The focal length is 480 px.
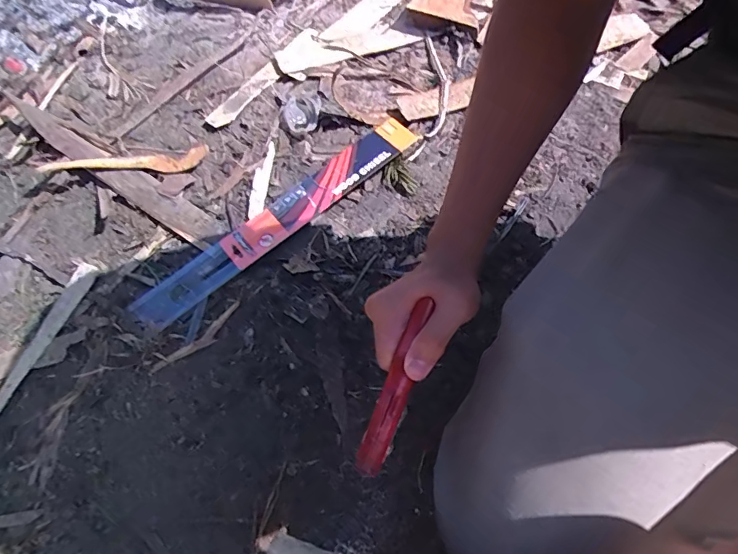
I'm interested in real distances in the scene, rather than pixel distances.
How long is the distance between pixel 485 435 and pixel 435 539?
21.5cm

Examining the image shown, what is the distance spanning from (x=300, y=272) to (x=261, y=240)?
0.238 feet

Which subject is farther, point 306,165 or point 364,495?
point 306,165

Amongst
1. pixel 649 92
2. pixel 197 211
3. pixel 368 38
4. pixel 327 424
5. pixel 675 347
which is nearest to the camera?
pixel 675 347

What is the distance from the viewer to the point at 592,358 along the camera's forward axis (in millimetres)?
313

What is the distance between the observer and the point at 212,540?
523 mm

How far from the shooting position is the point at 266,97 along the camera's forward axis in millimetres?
805

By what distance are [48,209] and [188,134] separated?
0.244 m

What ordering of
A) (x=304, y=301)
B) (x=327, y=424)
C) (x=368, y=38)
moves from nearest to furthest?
(x=327, y=424), (x=304, y=301), (x=368, y=38)

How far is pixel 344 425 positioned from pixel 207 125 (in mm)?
529

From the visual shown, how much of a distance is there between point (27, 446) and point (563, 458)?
2.108ft

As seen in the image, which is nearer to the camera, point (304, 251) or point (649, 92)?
point (649, 92)

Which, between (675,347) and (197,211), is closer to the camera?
(675,347)

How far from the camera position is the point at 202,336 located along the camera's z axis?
647mm

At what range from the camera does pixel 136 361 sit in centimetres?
62.9

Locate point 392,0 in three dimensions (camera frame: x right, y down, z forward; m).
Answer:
(0.044, -0.512, 0.886)

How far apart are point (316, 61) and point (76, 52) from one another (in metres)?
0.449

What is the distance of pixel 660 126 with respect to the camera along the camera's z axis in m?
0.339

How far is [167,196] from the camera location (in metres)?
0.718

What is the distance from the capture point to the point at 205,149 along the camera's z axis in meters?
0.757

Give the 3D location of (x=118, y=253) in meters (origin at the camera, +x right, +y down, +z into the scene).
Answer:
(-0.375, -0.035, 0.710)

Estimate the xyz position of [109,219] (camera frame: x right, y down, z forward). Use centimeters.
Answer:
(-39.0, -8.7, 71.3)

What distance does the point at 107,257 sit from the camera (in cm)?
71.3
